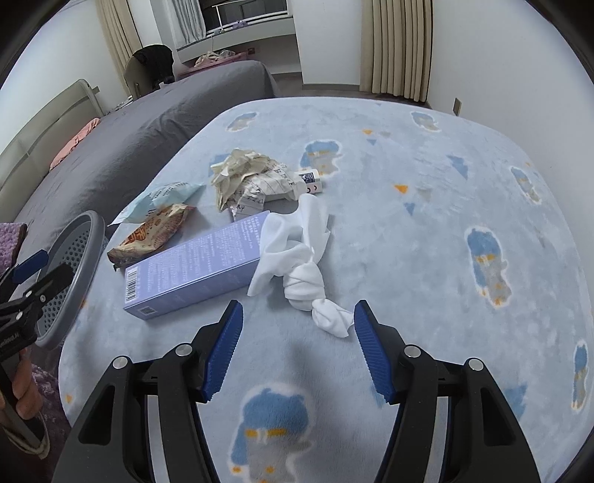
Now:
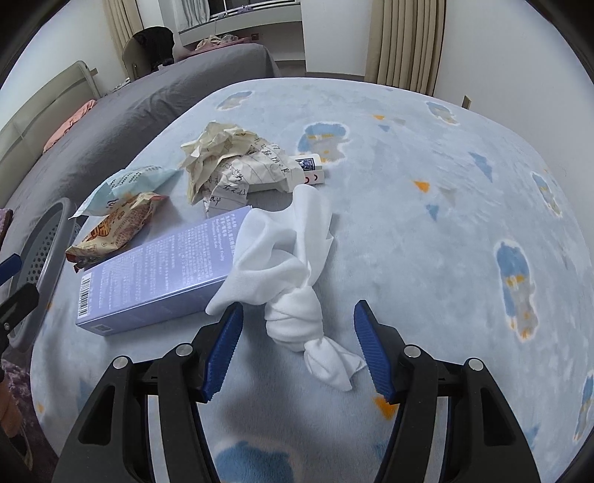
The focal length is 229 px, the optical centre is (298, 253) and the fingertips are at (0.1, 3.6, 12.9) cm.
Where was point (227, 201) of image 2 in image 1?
[249, 208]
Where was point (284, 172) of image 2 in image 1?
[291, 185]
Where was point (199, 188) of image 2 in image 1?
[227, 199]
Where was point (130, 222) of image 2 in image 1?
[167, 227]
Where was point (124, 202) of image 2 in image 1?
[159, 211]
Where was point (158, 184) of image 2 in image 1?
[186, 197]
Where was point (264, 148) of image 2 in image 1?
[275, 167]
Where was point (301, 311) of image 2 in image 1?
[309, 277]
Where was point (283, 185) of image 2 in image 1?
[290, 195]
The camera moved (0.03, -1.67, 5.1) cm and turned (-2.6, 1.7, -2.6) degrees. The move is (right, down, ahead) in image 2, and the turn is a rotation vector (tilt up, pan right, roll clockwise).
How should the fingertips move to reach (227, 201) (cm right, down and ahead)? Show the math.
Match in image 1: (249, 208)
Lens distortion: too large to triangulate
Estimated depth ≈ 15.1 cm
Right of the camera ≈ -4.9 cm
Down from the camera ≈ -3.6 cm
From the fingertips = (right, down, depth) − fingertips = (-4.9, -3.6, 15.1) − (0.1, 3.6, 12.9) = (-5.0, -7.2, 2.2) cm
Between the fingers? no
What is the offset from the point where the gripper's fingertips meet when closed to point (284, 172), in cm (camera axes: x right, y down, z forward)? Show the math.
Match in image 1: (291, 185)
Lens distortion: small
Corrected for the turn = (291, 185) rotated by (2.6, -1.7, 2.6) degrees = (287, 173)
Parallax in x = 287 − 284 = 3 px, too small to triangulate
Estimated depth ≈ 15.1 cm
Right of the camera ≈ -1.0 cm
Down from the camera ≈ -5.6 cm
From the fingertips = (right, down, depth) − fingertips = (-1.0, -5.6, 15.1) − (0.1, 3.6, 12.9) = (-1.1, -9.2, 2.2) cm
Between the fingers? no
